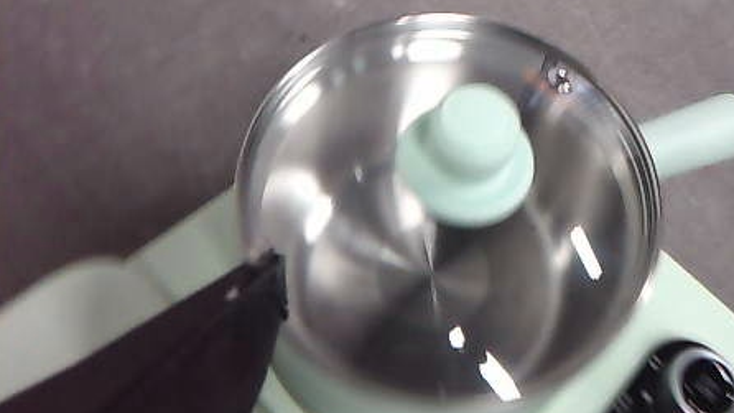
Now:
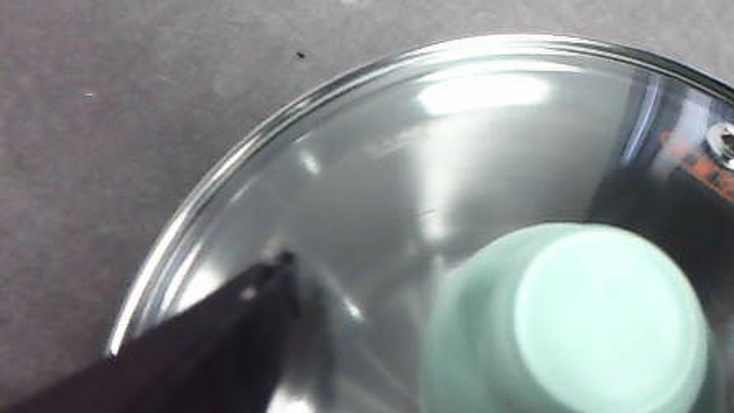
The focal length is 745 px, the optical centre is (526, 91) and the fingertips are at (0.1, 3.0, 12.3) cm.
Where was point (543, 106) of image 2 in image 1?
[467, 59]
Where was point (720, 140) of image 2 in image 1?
[555, 77]
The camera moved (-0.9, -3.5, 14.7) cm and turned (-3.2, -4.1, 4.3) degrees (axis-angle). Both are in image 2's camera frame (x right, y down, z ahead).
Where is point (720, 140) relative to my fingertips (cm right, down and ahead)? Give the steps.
In image 1: (555, 77)
Lens distortion: small
With the camera's turn undone = (555, 77) rotated by (3.2, 4.1, -4.3) degrees = (606, 31)
Disparity in x = 606 − 720 = -114 px
Pixels from centre = 606 − 526 = 80 px
Depth = (focal length × move right − pixels from centre × move ahead) / disparity = (745 × (-0.9) − 80 × 14.7) / (-114) = (-670.5 − 1176) / (-114) = -1846.5 / (-114) = 16.2 cm
Right of the camera = (x − centre x) × depth / focal length = (720 − 526) × 16.2 / 745 = 4.2 cm
Down from the camera = (y − centre y) × depth / focal length = (140 − 91) × 16.2 / 745 = 1.1 cm
From the fingertips = (right, down, depth) − fingertips = (4.2, 1.1, 16.2) − (0.1, 3.0, 12.3) = (4.1, -1.9, 3.9) cm
If I closed now, would that point be between the fingertips? no
